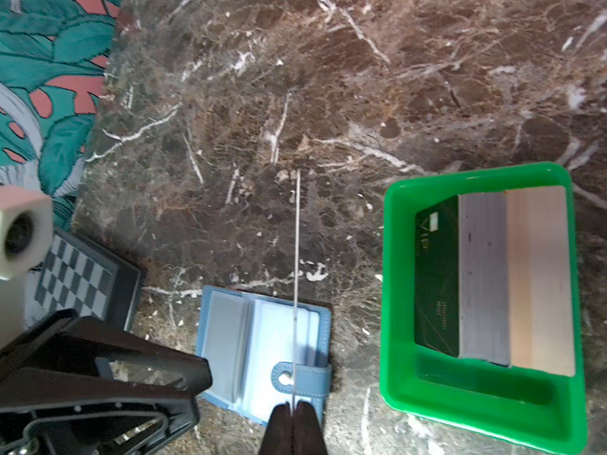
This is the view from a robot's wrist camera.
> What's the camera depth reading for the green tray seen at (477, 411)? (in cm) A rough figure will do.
19
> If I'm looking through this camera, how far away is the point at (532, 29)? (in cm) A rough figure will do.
23
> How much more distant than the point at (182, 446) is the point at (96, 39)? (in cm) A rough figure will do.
32
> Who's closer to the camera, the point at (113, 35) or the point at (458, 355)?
point at (458, 355)
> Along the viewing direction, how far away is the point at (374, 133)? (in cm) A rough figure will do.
28
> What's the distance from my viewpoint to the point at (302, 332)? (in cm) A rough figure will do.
28
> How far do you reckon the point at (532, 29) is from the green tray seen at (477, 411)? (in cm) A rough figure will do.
23
